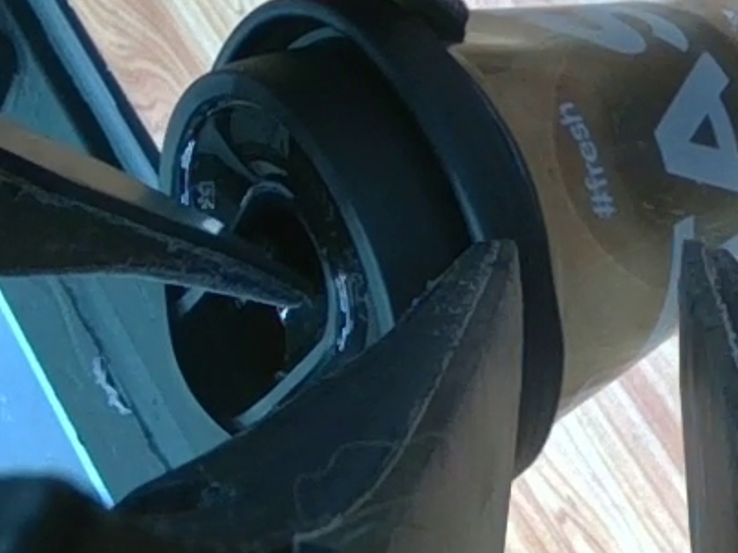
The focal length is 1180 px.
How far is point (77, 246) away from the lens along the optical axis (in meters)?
0.155

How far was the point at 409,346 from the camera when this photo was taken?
107 millimetres

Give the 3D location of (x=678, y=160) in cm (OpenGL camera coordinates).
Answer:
(5.4, 2.0, -20.1)

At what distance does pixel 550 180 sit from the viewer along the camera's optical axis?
0.175 metres

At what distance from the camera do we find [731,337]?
0.337 feet

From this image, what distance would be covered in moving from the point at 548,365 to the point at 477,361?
0.233 ft

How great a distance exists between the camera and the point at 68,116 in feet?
1.585

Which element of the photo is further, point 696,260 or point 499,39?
point 499,39

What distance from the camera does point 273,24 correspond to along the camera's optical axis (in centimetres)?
19.4

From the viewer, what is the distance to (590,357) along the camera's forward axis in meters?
0.187

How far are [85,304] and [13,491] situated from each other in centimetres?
48.0

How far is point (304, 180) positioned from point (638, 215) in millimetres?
56

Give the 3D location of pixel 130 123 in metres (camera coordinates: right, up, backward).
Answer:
(-0.084, 0.057, -0.452)

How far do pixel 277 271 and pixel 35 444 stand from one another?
16.88 inches

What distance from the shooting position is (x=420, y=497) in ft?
0.250

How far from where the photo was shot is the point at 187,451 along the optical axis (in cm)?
47.2

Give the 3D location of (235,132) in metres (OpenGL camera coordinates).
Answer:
(-0.019, 0.022, -0.185)

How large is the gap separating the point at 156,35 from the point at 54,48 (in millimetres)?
83

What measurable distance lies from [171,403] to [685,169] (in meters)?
0.307
